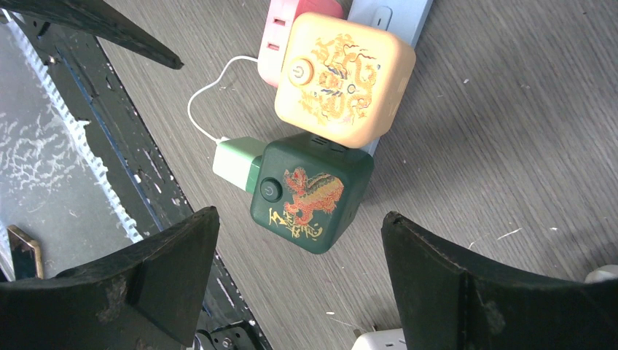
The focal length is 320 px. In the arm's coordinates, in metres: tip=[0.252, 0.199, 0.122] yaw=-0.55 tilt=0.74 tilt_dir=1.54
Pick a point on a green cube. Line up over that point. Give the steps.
Green cube: at (310, 193)
Going straight down, the gripper lands at: (320, 200)
Gap right in the picture ≈ -0.006 m
Gap up in the picture ≈ 0.004 m
Picture right, in the arm's axes = (cos(yaw), sin(yaw)) = (cos(-0.55), sin(-0.55)) = (0.853, -0.523)
Picture up, in the arm's axes = (-sin(yaw), cos(yaw)) = (0.523, 0.853)
Move = gap right × picture right + gap up × picture up = -0.006 × (0.853, -0.523) + 0.004 × (0.523, 0.853) = (-0.003, 0.007) m
Target = tip + move = (0.252, 0.199) + (-0.003, 0.007) = (0.249, 0.206) m
Length of the move = √((-0.003)² + 0.007²) = 0.008 m
Lined up already (within 0.02 m)? 0.008 < 0.02, so yes
